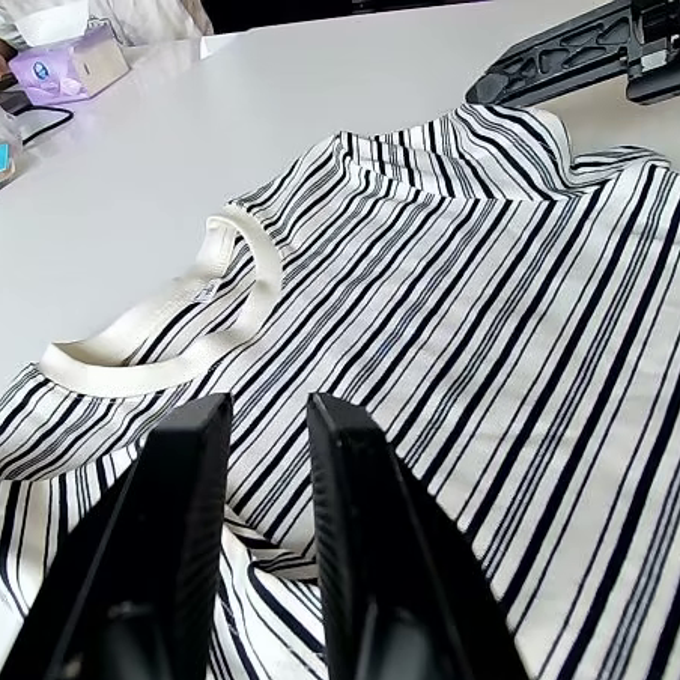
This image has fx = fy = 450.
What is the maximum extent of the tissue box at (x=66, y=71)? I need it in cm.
15.5 centimetres
